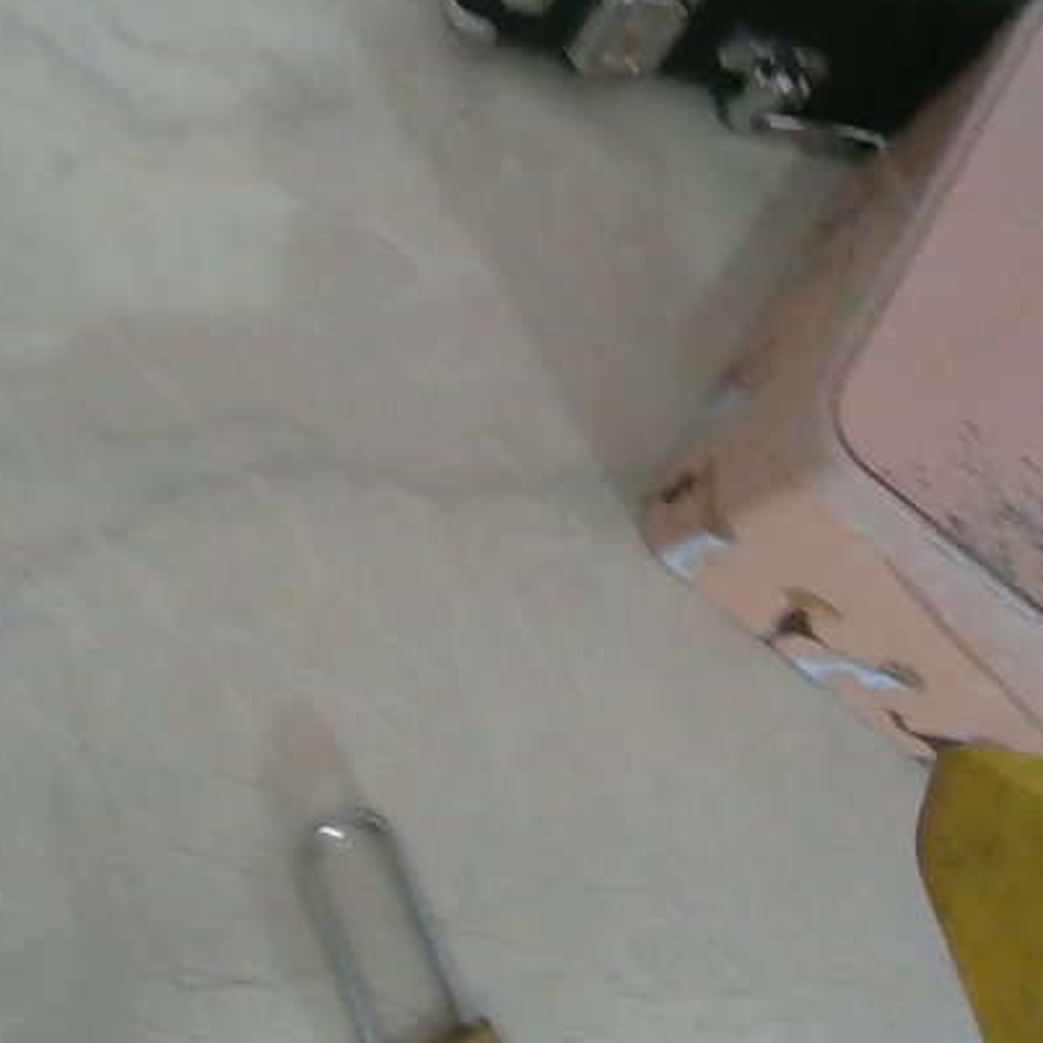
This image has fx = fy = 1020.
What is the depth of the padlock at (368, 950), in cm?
23.1
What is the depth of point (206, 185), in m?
0.286
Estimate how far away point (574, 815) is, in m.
0.253
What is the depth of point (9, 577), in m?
0.238
